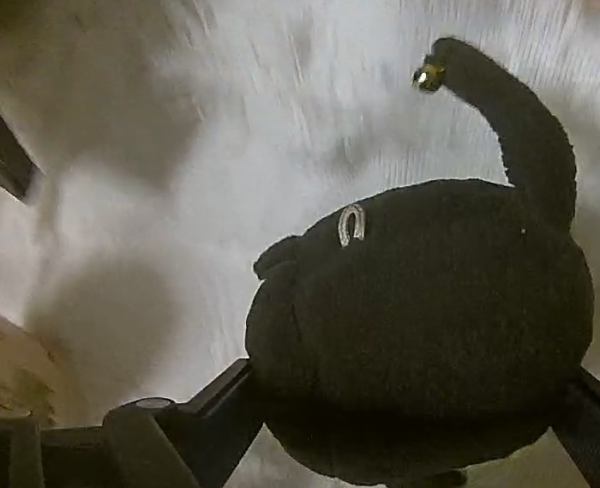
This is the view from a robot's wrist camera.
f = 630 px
Q1. State how much farther from the camera the white fringed cloth at (243, 89) is than the spot at pixel (458, 447). In cm, please. Leave out the unit.
A1. 12.5

Q2. What's the distance from my viewpoint to the black plush toy at (423, 321) (cm)? Leave out the unit.
A2. 10.6

Q3. Identify the one closer to the camera: the spot at pixel (329, 318) or the spot at pixel (58, 231).
A3. spot at pixel (329, 318)

